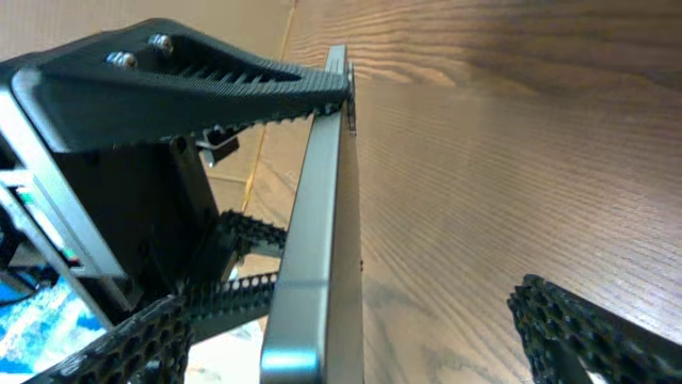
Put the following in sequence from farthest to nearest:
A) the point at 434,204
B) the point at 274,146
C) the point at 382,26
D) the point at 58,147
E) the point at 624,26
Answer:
the point at 274,146 → the point at 382,26 → the point at 434,204 → the point at 624,26 → the point at 58,147

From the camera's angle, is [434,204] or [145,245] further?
[434,204]

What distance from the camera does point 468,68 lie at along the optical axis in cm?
28.2

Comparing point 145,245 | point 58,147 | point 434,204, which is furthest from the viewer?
point 434,204

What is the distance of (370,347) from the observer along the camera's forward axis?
0.338m

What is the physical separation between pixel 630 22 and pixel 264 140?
0.625 metres

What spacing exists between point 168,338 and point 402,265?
25.4cm

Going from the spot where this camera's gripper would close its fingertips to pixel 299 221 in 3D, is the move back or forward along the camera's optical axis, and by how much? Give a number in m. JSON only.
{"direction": "back", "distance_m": 0.032}

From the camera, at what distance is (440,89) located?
0.306 metres

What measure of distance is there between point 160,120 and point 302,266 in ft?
0.190

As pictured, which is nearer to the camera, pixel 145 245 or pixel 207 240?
pixel 145 245

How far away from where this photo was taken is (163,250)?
0.468 ft

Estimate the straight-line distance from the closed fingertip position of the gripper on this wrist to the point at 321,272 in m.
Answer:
0.048

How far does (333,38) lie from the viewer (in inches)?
20.25

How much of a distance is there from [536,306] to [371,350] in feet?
0.936

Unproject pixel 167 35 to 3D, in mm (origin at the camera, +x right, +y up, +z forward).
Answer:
(-54, 49, 109)

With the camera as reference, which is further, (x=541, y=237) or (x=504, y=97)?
(x=504, y=97)

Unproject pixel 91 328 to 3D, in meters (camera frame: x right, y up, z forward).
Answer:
(-0.548, -0.305, 0.760)

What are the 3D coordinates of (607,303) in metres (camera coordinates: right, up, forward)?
(0.140, -0.059, 0.177)

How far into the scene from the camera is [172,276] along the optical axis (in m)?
0.148

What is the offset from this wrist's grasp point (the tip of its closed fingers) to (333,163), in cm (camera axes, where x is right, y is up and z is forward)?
(-0.1, 4.1, -1.9)

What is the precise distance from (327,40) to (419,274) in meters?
0.395

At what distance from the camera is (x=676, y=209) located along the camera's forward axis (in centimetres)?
16.0

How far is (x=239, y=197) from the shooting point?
77.3cm

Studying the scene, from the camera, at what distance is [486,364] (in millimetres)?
230

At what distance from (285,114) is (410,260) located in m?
0.241

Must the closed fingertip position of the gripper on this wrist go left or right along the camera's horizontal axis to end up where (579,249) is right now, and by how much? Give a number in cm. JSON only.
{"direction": "right", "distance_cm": 13.6}
